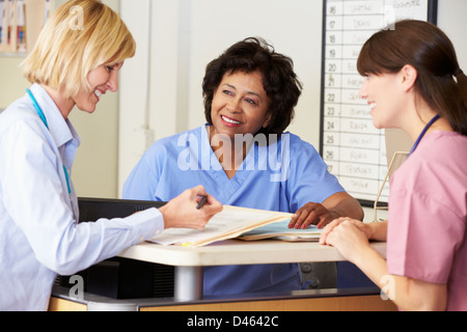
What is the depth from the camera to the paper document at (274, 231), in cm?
218.7
